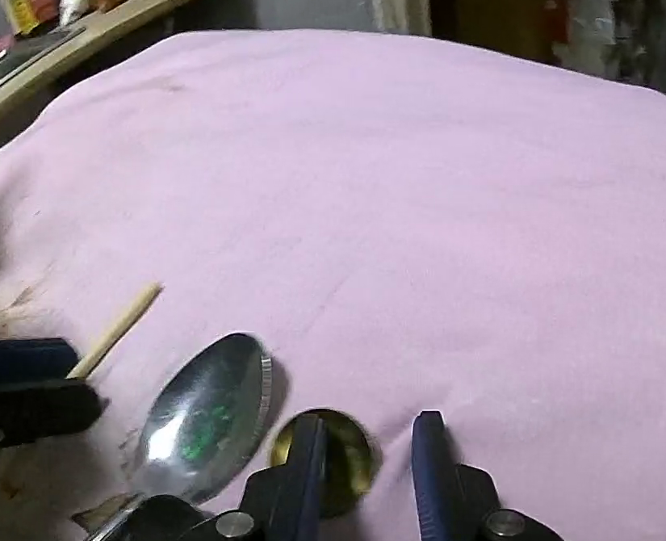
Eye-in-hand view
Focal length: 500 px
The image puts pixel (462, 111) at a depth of 21.8cm.
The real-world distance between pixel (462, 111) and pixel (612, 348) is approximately 13.5cm.
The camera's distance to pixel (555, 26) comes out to 119.3cm.
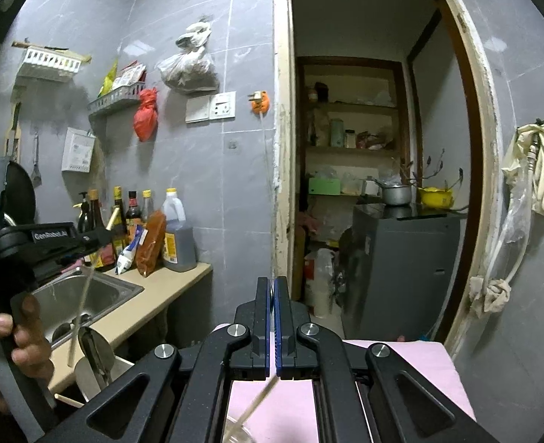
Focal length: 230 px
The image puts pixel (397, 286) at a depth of 95.8cm.
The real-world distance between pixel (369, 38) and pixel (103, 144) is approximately 214.3cm.
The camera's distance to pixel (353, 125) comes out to 176.1cm.
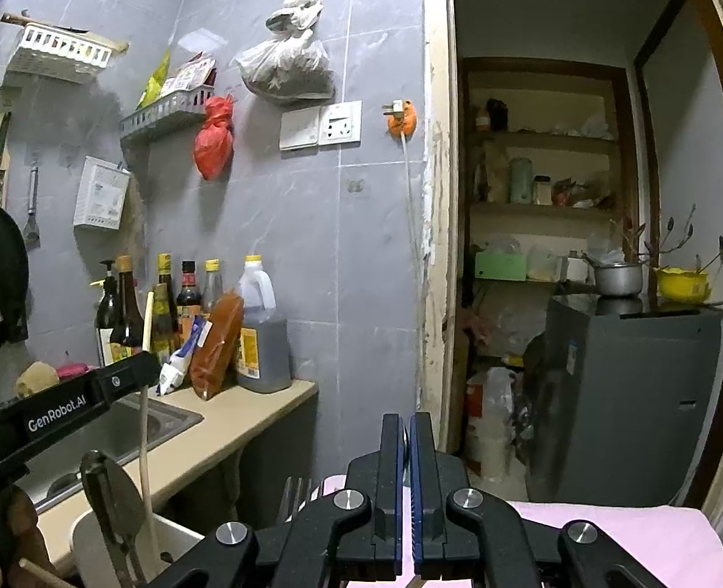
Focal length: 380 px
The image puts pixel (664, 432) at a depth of 78.3cm.
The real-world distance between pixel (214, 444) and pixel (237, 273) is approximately 40.1cm.
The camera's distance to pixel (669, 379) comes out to 77.5cm.
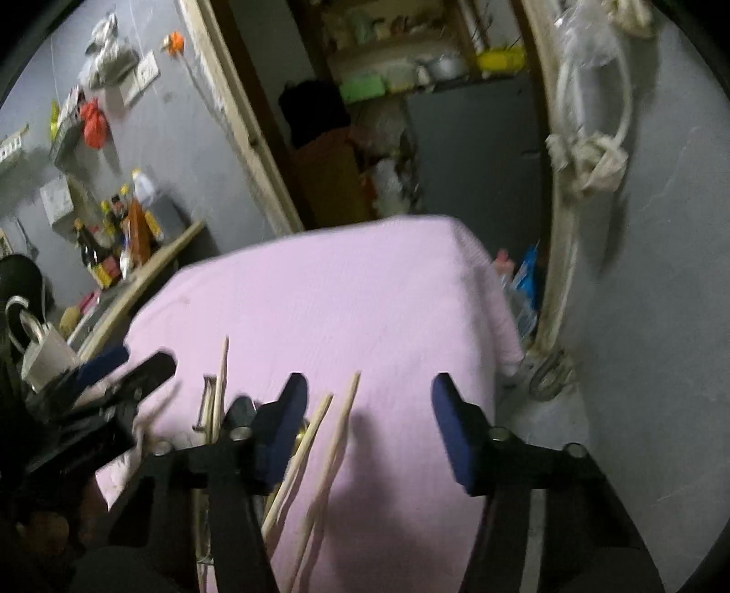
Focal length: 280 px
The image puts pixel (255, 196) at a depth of 61.1cm.
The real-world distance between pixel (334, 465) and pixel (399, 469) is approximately 3.5cm.
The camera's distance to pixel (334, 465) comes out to 13.3cm.
